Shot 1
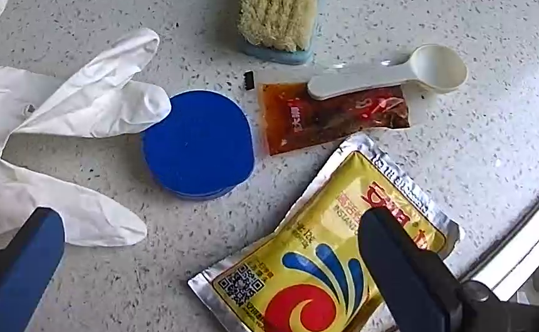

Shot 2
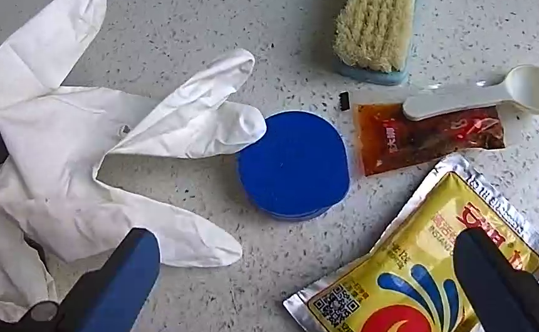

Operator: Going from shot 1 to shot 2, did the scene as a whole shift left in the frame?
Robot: no
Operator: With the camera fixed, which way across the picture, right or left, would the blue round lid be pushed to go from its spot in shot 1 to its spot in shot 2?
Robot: right
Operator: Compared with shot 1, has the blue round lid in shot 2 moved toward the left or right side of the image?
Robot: right
